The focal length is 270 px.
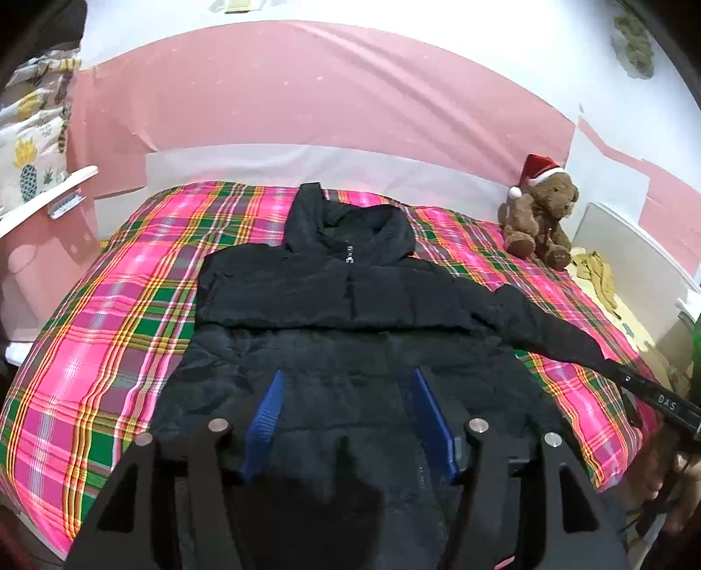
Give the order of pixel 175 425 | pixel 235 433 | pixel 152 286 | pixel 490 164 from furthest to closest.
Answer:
1. pixel 490 164
2. pixel 152 286
3. pixel 175 425
4. pixel 235 433

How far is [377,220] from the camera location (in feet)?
1.946

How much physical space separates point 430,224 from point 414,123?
0.355 m

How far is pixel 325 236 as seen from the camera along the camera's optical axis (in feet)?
1.645

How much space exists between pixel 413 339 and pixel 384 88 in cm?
78.0

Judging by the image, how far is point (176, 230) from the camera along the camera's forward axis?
1.682 feet

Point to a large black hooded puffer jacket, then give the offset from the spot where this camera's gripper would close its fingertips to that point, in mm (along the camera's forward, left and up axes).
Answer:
(342, 298), offset (238, 6, 38)

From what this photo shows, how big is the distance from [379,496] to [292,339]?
201 mm

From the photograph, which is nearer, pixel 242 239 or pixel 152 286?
pixel 152 286

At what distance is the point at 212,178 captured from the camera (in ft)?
2.503

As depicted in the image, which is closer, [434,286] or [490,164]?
[434,286]

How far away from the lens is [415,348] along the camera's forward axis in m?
0.344

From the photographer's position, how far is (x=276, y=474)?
187 mm

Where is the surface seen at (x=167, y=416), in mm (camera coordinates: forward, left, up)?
(187, 162, -104)

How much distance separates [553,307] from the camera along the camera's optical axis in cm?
58.0

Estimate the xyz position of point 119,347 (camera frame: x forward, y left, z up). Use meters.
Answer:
(0.260, 0.302, -0.062)

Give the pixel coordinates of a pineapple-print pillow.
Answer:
[31,145]

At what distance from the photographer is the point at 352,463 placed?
0.672 ft

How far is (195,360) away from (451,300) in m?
0.391
